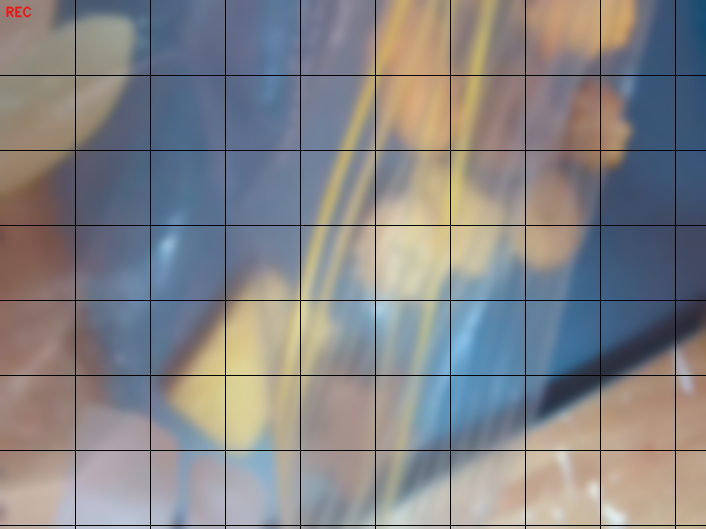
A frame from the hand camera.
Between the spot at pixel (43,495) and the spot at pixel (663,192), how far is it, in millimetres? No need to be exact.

326

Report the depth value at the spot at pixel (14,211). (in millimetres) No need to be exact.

143

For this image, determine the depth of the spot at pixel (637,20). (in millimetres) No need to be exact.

299

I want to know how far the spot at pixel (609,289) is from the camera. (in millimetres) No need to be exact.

279

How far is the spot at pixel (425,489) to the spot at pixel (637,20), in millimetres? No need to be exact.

255

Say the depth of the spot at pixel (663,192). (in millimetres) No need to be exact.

306

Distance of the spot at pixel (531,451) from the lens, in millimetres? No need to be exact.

253

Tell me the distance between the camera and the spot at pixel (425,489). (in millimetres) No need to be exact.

219

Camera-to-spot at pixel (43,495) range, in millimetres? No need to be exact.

147

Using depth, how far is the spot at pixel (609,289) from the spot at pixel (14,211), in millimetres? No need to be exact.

269

